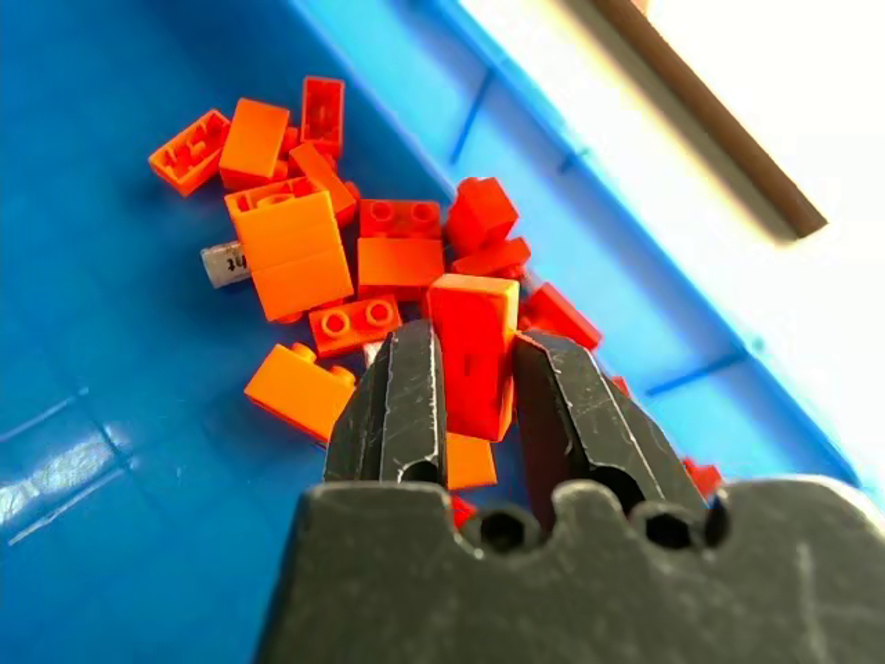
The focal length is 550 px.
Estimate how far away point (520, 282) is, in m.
0.204
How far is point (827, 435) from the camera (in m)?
0.152
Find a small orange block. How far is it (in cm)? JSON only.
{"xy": [473, 353], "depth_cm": 11.0}
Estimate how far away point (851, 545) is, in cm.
5.2
